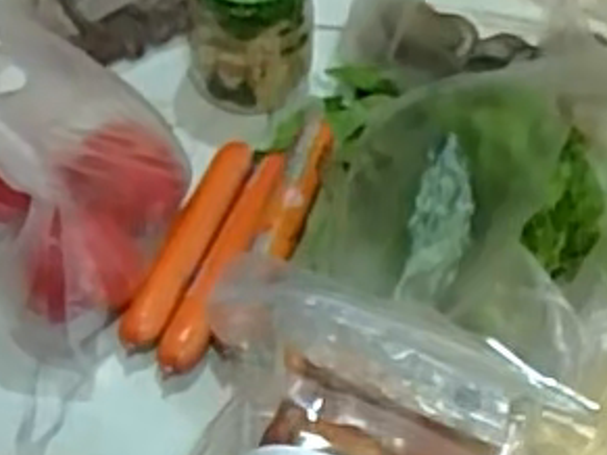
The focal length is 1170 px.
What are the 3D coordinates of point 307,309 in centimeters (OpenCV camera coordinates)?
(0.1, 2.9, 40.7)

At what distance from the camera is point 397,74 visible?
0.82 m

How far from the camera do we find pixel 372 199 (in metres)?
0.70

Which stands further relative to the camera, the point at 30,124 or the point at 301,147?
the point at 301,147

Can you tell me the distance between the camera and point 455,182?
64.5cm

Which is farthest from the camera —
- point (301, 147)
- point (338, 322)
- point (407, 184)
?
point (301, 147)

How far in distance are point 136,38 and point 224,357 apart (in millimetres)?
294

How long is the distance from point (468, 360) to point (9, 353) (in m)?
0.41

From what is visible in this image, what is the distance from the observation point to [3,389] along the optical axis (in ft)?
2.36

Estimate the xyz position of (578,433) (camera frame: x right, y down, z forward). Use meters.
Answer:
(0.094, 0.070, 0.397)

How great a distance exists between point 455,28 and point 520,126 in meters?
0.20

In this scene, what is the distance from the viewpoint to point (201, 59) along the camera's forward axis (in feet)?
2.72

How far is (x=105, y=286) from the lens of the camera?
0.71m

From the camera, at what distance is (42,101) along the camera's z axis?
0.71 metres

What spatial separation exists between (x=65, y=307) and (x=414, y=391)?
1.175 ft

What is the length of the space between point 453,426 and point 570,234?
346mm

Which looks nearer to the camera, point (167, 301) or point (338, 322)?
point (338, 322)

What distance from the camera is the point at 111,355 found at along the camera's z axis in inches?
28.79

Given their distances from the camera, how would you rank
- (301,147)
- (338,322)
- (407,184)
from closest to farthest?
(338,322) < (407,184) < (301,147)

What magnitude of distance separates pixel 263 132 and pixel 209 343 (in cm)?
20.2

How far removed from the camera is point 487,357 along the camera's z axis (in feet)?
1.33

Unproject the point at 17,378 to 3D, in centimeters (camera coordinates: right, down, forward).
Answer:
(-18.0, 9.5, 72.1)
